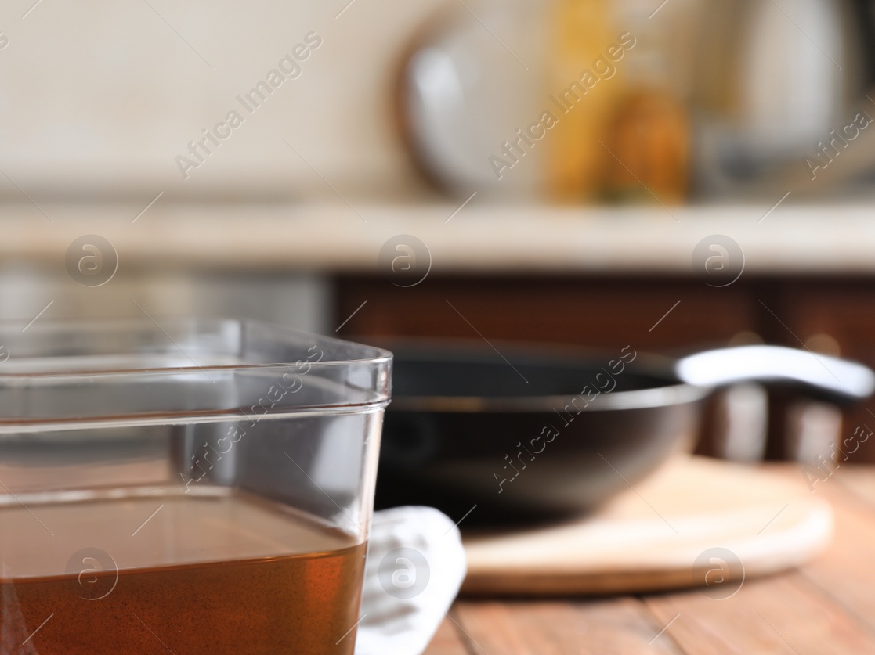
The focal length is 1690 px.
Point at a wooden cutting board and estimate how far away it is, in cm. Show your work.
Position in the image: (662, 536)
Opposite edges: (469, 571), (830, 509)
Span in pixels = sqrt((830 - 469)^2 + (571 - 509)^2) = 366 px
Actual span ≈ 16.6 cm
Distance = focal length * actual span / span in pixels = 1690 * 16.6 / 366 = 76.7 cm
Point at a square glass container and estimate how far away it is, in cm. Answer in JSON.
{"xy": [107, 528], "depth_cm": 54.7}
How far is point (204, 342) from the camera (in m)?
0.669
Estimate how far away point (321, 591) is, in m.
0.549
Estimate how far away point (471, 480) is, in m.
0.761
